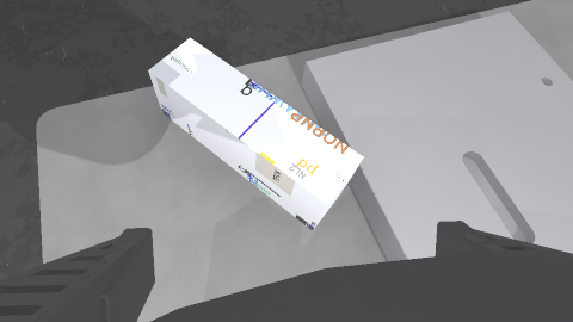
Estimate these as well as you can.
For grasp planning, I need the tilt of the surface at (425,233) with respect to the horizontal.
0°
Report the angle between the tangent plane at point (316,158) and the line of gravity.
90°
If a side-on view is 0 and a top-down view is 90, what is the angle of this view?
64°
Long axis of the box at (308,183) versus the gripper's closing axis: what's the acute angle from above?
41°
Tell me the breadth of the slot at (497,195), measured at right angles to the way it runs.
14 mm
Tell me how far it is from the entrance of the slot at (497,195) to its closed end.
9 mm
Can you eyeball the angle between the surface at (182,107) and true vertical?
0°
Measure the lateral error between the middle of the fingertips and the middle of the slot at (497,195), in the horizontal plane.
148 mm
